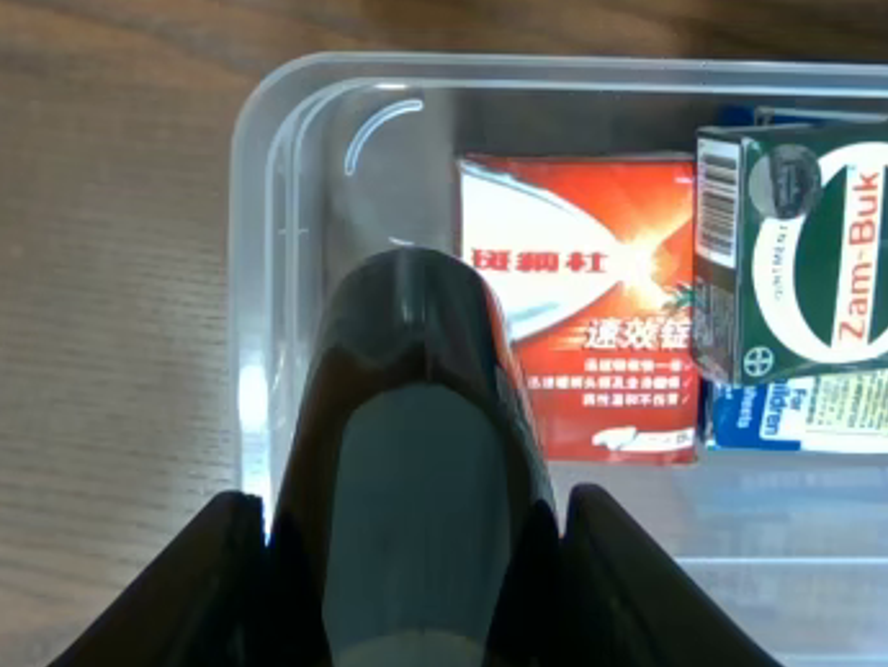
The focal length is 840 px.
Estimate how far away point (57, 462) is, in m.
0.277
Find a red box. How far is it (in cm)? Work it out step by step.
Location: (575, 233)
Opposite edges: (576, 160), (583, 459)
Size in pixels = sqrt((583 - 576)**2 + (459 - 160)**2) = 299 px
True size ~ 8.4 cm
Distance = focal length * true size / size in pixels = 840 * 8.4 / 299 = 23.6 cm
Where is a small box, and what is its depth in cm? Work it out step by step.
Location: (832, 199)
Opposite edges: (835, 124), (835, 372)
Size in pixels = 372 - 124 = 248 px
True size ~ 6.2 cm
Distance = focal length * true size / size in pixels = 840 * 6.2 / 248 = 21.0 cm
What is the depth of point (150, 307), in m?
0.265
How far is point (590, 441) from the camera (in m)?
0.235
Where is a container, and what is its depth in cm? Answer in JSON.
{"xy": [809, 539], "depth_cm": 27.6}
